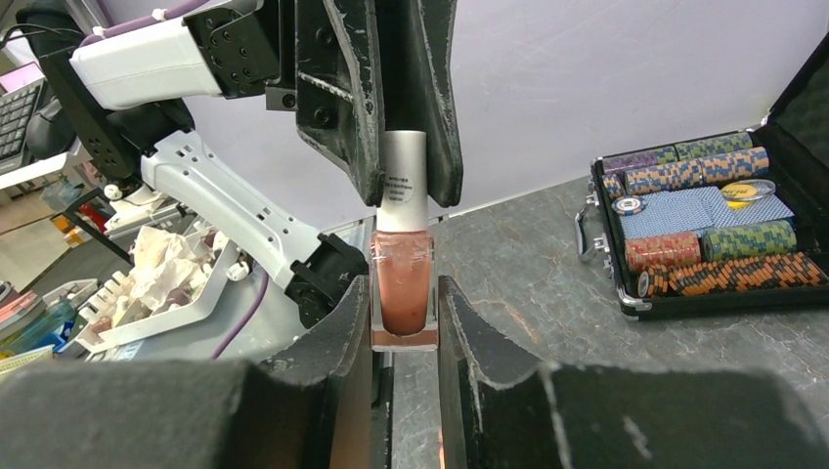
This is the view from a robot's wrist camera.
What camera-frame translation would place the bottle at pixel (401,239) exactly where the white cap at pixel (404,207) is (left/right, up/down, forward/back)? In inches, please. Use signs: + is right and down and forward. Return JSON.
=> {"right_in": 0.0, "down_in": -0.4, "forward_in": 0.1}
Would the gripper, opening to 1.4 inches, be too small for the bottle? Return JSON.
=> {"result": false}
